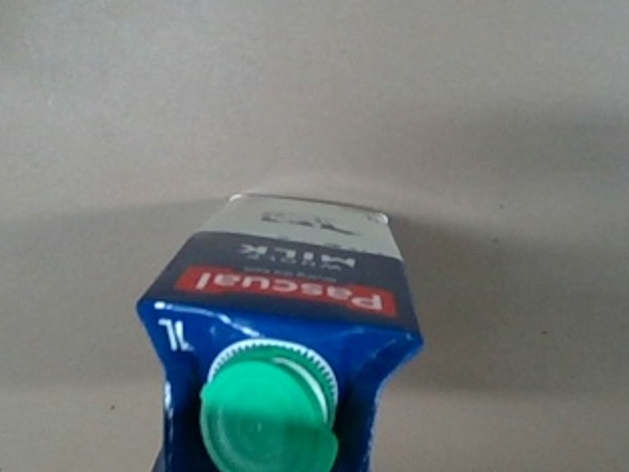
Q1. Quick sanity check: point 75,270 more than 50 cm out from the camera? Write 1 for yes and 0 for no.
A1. 0

